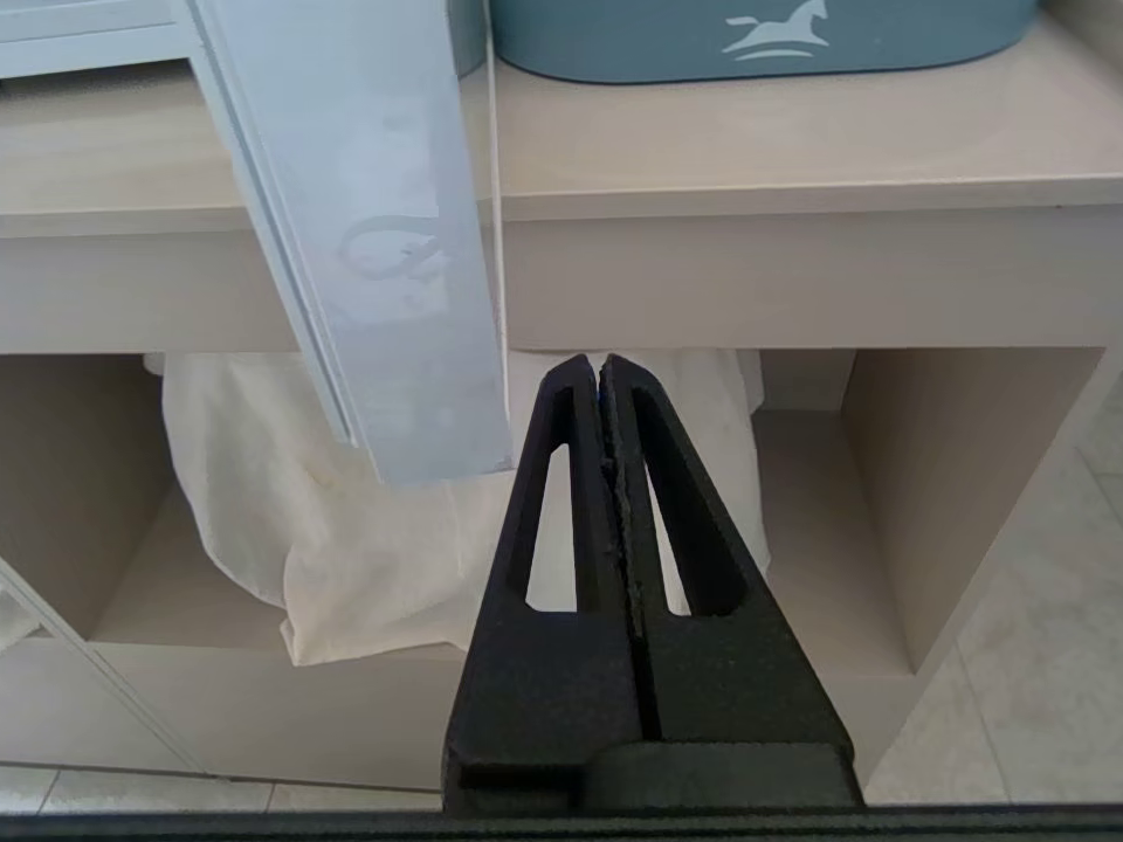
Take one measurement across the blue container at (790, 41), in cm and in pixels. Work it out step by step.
Real size: about 30.1 cm
Endpoints: (495, 41), (1017, 41)
Size in pixels = 1017 - 495 = 522 px
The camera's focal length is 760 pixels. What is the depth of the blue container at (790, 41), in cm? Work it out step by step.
Distance from the camera = focal length * real size / size in pixels = 760 * 30.1 / 522 = 43.8 cm
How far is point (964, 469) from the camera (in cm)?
58.8
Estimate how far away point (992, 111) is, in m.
0.381
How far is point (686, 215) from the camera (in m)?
0.357
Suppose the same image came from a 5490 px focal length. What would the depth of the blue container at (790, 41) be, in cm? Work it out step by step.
Distance from the camera = focal length * real size / size in pixels = 5490 * 30.1 / 522 = 316.6 cm
